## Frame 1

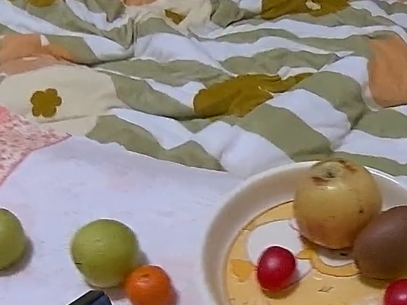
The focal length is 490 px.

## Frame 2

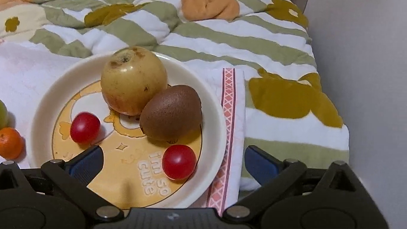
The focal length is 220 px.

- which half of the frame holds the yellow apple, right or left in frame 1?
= right
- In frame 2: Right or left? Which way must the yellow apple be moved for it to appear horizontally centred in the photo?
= right
